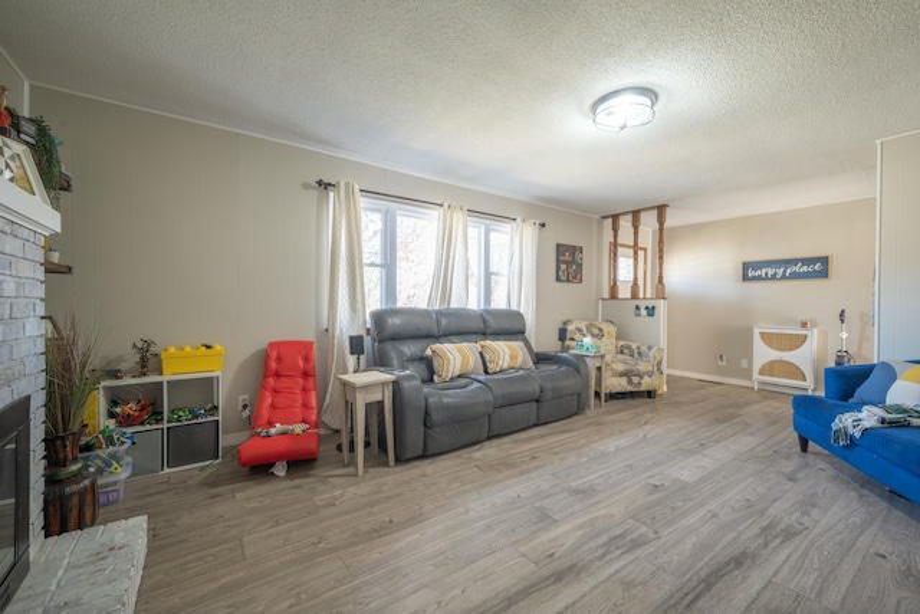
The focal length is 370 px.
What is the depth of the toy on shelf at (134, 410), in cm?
245.1
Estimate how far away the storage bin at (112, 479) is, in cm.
210.4
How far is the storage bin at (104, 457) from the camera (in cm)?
209.6
